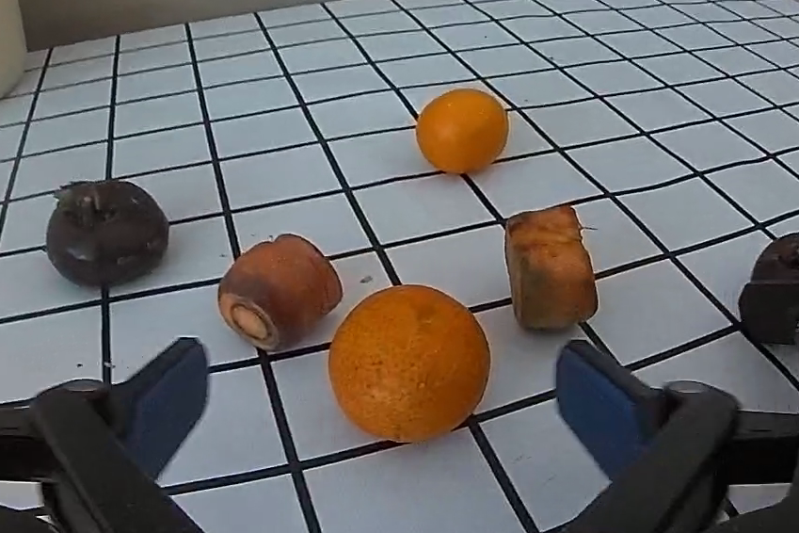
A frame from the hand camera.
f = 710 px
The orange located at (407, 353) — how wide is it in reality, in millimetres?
I'd estimate 39 millimetres.
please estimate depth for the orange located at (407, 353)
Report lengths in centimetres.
15.8 centimetres.
